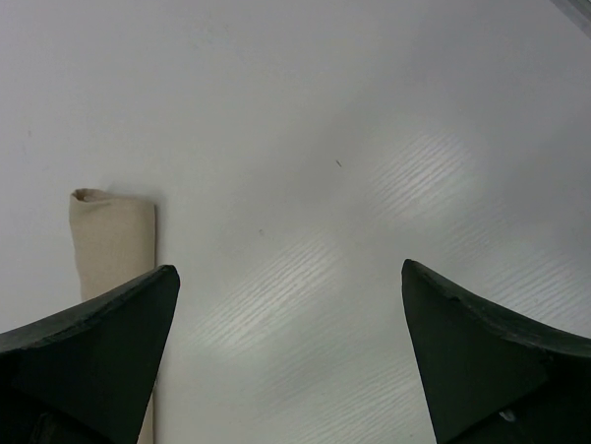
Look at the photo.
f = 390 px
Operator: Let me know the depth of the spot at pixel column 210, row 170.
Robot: It's 14.3 in away.
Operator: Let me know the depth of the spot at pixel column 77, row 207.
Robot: It's 14.6 in away.
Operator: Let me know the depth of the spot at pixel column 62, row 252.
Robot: It's 16.4 in away.
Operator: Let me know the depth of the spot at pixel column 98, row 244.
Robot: It's 14.6 in away.
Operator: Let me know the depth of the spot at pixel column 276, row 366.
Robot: It's 13.2 in away.
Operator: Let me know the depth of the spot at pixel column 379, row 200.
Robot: It's 12.3 in away.
